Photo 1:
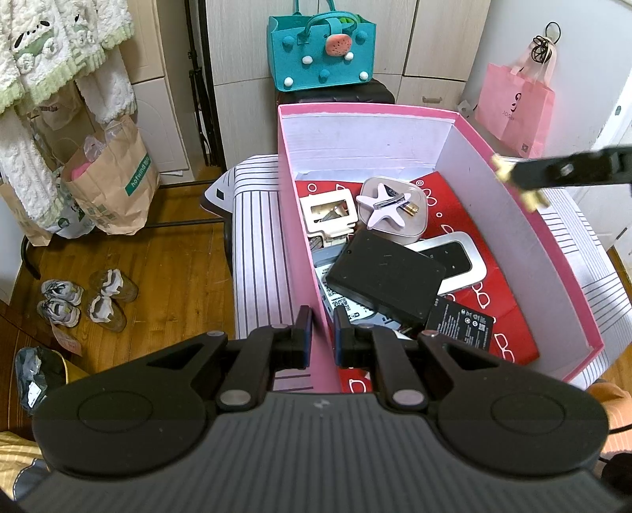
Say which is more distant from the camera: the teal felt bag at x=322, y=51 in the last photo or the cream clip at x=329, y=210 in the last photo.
the teal felt bag
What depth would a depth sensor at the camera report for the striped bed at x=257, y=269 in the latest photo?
about 11.0 inches
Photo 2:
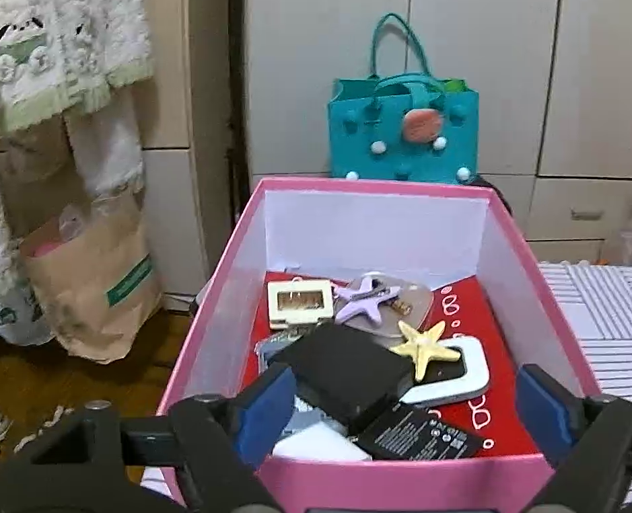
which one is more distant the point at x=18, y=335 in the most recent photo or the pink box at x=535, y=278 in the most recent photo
the point at x=18, y=335 in the most recent photo
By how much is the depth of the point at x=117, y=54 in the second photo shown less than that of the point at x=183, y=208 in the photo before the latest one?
7.4 inches
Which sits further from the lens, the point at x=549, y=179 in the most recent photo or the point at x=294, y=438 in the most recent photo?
the point at x=549, y=179 in the most recent photo
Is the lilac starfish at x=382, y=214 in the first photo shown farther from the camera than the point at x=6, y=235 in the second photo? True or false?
false
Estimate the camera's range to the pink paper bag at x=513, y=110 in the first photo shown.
about 31.6 inches
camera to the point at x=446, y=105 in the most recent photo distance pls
about 36.9 inches
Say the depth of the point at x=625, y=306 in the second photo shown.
about 17.9 inches
